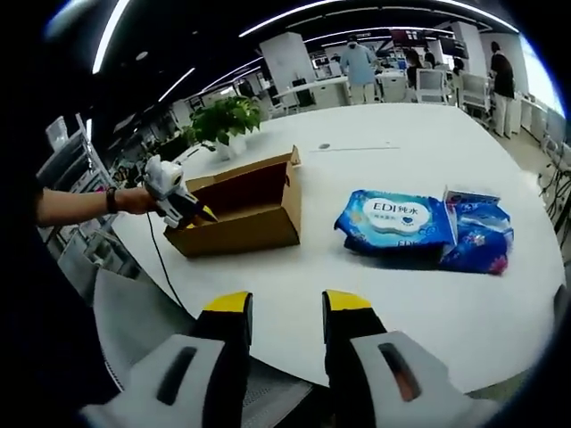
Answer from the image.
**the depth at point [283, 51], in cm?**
It's 374.8 centimetres away.

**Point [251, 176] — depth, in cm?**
42.2 centimetres.

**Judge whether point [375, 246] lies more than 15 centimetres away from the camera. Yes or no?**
Yes.

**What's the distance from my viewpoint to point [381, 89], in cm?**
Its depth is about 208.4 centimetres.

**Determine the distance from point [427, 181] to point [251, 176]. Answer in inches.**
15.9 inches

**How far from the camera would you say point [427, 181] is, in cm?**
I'd estimate 32.4 centimetres.

